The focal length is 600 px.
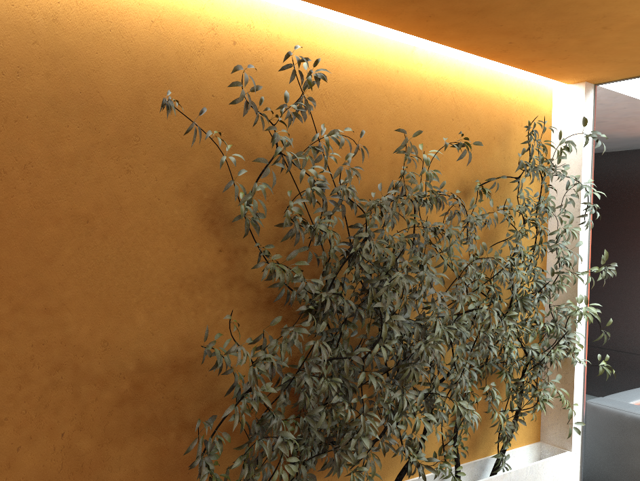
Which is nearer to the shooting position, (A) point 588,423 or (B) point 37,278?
(B) point 37,278

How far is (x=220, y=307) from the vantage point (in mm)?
2868

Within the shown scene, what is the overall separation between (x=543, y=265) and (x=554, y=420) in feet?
3.64

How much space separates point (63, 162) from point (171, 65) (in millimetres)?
650

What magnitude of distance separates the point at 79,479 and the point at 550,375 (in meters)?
3.28

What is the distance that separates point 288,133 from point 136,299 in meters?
1.03

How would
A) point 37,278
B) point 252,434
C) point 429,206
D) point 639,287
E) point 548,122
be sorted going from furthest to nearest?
point 639,287
point 548,122
point 429,206
point 252,434
point 37,278

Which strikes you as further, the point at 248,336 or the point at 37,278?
the point at 248,336

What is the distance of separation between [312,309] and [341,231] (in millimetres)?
532

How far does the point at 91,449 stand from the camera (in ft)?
8.31

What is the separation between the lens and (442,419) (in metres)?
3.19

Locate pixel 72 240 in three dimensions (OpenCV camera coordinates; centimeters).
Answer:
(-101, 0, 246)

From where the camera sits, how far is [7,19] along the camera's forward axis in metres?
2.30

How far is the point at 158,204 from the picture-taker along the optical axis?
267 centimetres

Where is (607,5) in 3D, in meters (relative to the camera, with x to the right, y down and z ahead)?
(1.37, -1.12, 2.87)

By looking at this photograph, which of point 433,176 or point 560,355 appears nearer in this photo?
point 433,176

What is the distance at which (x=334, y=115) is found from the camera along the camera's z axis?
3239 mm

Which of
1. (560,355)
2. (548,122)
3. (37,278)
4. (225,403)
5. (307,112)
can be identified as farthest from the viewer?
(548,122)

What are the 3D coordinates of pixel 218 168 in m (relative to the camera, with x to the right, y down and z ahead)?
(-0.48, -0.34, 2.84)

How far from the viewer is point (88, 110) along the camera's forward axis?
97.7 inches

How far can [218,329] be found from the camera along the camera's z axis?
2.87m

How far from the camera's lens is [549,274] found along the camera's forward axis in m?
4.42

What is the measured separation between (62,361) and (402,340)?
1.55m
